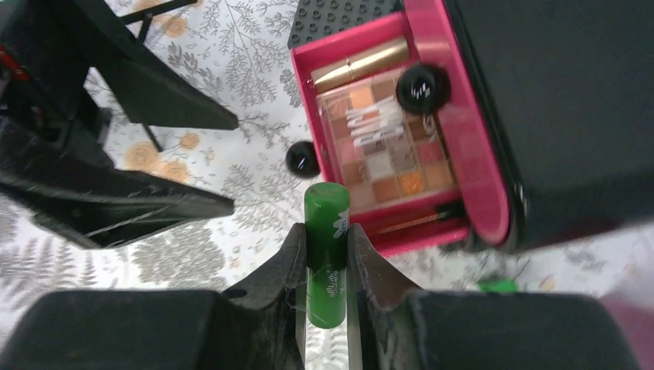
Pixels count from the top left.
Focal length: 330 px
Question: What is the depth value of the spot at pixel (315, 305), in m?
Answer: About 0.148 meters.

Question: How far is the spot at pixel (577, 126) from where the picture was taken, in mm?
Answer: About 147 millimeters.

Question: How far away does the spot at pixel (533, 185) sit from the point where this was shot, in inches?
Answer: About 5.7 inches.

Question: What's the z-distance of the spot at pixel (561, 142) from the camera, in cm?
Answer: About 14.6 centimeters.

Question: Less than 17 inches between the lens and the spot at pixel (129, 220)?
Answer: Yes.

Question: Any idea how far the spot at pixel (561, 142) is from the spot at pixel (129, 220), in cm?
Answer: About 22.3 centimeters.

